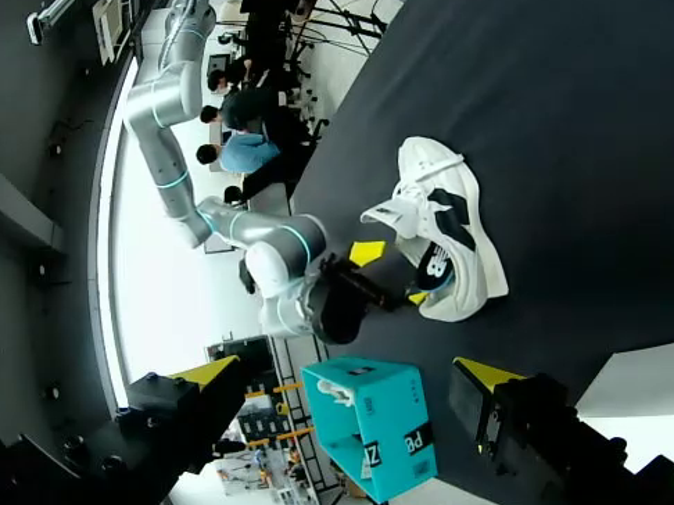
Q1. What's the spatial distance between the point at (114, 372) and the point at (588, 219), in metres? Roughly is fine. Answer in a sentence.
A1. It comes to 3.52 metres.

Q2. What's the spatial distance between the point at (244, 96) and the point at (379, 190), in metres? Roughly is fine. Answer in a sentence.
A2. It comes to 2.64 metres.

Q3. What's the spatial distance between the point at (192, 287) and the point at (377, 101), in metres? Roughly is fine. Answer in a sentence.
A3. It comes to 3.12 metres.

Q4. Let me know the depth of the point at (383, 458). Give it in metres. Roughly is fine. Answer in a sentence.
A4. I'd say 0.47 metres.

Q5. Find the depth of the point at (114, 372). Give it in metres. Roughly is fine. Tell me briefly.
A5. Maybe 2.21 metres.

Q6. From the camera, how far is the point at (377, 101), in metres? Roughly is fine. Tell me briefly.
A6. Around 0.57 metres.

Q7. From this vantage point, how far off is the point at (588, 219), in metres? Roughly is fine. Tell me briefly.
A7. Somewhere near 0.23 metres.

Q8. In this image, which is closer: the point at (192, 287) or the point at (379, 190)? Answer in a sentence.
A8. The point at (379, 190) is nearer the lens.

